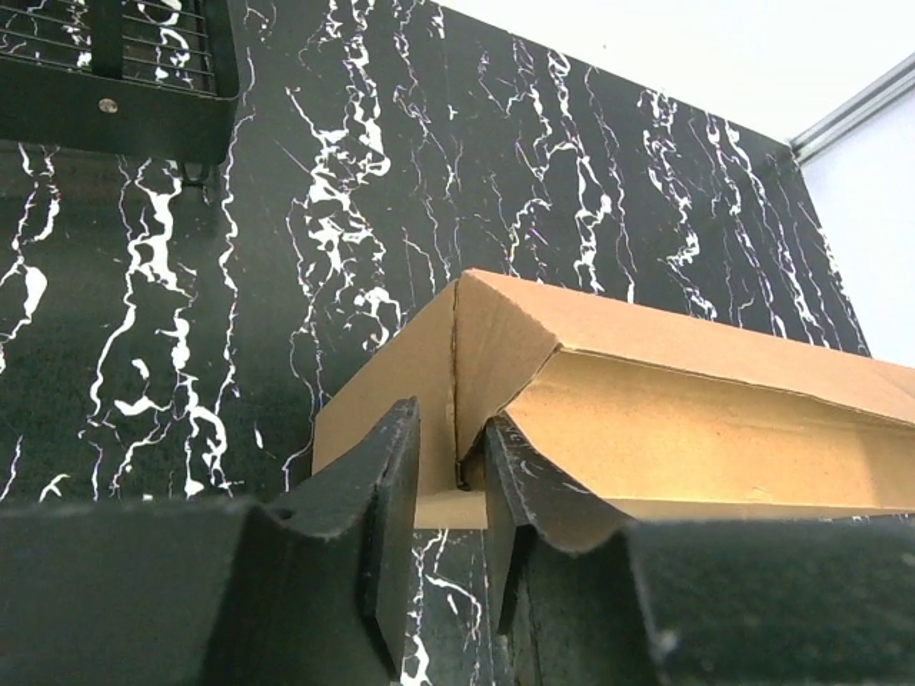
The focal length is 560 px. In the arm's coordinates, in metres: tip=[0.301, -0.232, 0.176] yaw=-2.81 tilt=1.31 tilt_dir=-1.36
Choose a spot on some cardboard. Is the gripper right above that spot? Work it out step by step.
Cardboard: at (681, 415)
Where the gripper would land: (452, 420)
Error right in the image ≈ 0.086 m
Error up in the image ≈ 0.015 m
Image right, in the arm's axes = (cos(yaw), sin(yaw)) = (cos(-2.81), sin(-2.81)) = (-0.946, -0.326)
Image up, in the arm's axes = (-sin(yaw), cos(yaw)) = (0.326, -0.946)
Move = error right × image right + error up × image up = 0.086 × (-0.946, -0.326) + 0.015 × (0.326, -0.946) = (-0.076, -0.042) m
Target = tip + move = (0.301, -0.232) + (-0.076, -0.042) = (0.225, -0.274) m
Length of the move = √((-0.076)² + (-0.042)²) = 0.087 m
Lined up (within 0.02 m)? 0.087 ≥ 0.02, so no
